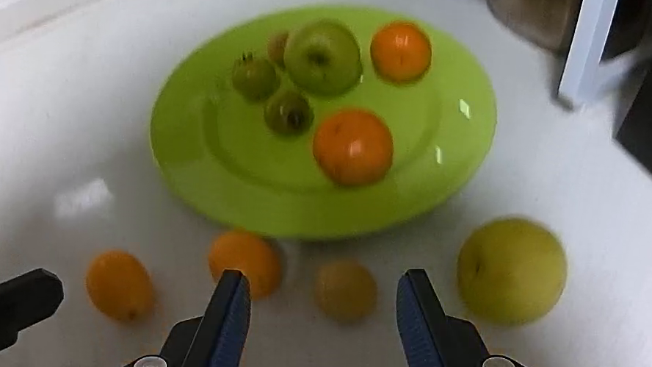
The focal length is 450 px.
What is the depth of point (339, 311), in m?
0.190
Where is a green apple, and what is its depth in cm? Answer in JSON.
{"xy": [509, 269], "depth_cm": 16.9}
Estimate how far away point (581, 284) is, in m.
0.200
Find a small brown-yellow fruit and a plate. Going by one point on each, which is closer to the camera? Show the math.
Small brown-yellow fruit: at (346, 289), depth ~ 19.1 cm
Plate: at (252, 179), depth ~ 25.4 cm
Comparison: 19.1 < 25.4
Closer to the camera: small brown-yellow fruit
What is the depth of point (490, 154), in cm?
26.6
